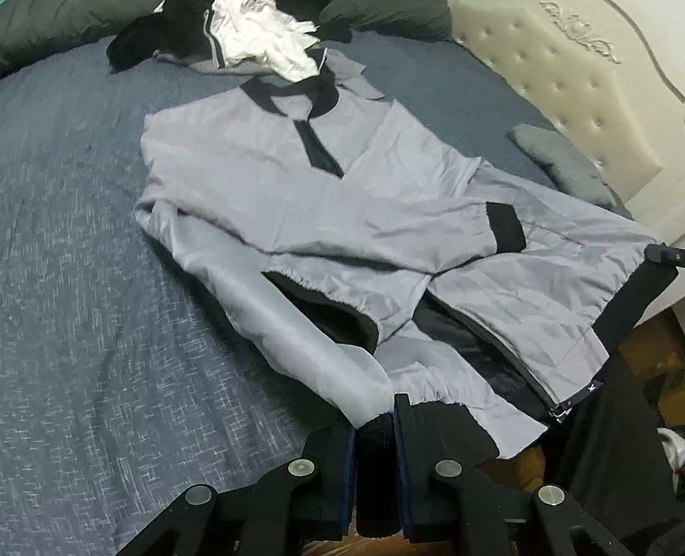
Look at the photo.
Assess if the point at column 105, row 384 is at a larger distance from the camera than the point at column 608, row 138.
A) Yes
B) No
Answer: B
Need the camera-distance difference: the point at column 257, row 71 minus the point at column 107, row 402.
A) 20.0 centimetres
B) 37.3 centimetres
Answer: B
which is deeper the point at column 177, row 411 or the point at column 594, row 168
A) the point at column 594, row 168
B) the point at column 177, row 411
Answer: A
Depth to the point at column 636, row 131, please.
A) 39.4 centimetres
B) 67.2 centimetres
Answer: B
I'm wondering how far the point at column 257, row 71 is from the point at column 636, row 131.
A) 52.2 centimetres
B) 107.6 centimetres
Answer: B
